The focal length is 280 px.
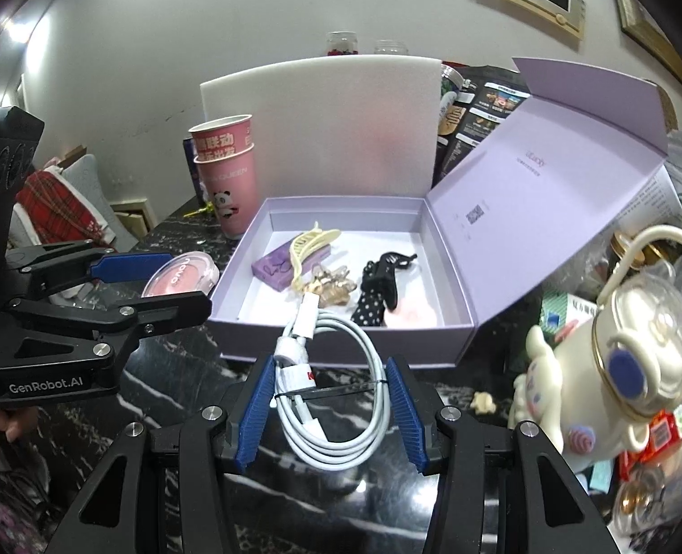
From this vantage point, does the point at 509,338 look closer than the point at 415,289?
Yes

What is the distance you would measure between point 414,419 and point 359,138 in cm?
33.1

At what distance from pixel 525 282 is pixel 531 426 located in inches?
5.48

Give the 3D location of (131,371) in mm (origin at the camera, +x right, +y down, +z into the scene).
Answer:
(-224, 100, 222)

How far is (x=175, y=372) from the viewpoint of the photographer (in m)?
0.228

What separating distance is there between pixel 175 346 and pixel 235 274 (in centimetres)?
10.4

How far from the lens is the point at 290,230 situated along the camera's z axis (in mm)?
398

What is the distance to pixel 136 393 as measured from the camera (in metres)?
0.205

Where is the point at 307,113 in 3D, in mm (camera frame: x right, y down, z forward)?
(-42, -212, 312)

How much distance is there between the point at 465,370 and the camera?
0.748 ft

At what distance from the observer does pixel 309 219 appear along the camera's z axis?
38.6 cm

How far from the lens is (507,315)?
275mm

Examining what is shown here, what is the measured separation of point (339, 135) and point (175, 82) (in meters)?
0.604

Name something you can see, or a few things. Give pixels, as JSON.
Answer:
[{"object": "open lilac box", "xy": [338, 339]}]

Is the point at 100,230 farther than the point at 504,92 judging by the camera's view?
Yes

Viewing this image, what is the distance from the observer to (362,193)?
0.371 m

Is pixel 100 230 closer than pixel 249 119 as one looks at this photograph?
No

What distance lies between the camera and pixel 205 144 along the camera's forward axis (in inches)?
11.37
